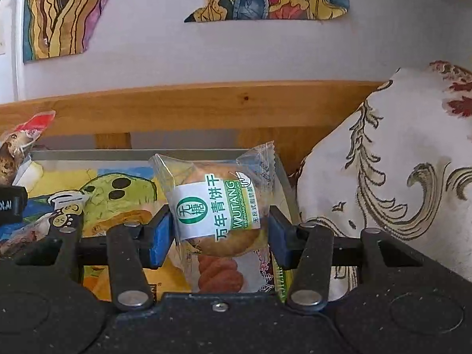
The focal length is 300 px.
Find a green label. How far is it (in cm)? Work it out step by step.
Pixel: (191, 208)
Edges: (177, 214), (207, 204)
Span in the image = sqrt((207 - 177)^2 + (214 - 204)^2) = 32 px
Real span: about 1.3 cm
Depth = focal length * real span / span in the image = 300 * 1.3 / 32 = 12.2 cm
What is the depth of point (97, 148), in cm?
37.2
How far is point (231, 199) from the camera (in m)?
0.126
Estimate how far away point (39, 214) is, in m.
0.283
